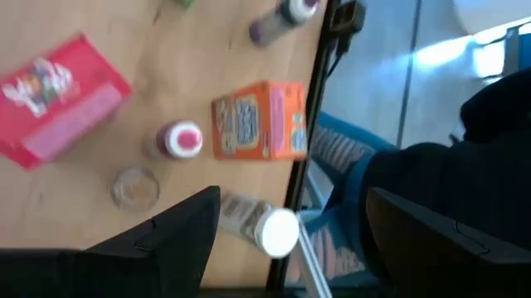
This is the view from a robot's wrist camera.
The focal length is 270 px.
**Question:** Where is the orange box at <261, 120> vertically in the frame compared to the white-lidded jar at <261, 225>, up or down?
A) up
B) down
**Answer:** A) up

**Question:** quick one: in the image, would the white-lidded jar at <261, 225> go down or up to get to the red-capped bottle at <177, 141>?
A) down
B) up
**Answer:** B) up

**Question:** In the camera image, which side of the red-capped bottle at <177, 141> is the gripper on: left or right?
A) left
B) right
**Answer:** B) right

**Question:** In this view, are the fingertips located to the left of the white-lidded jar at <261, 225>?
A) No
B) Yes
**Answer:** A) No

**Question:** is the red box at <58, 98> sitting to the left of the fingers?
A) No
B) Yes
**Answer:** B) Yes

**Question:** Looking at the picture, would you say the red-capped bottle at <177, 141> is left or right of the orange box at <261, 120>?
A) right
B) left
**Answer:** B) left

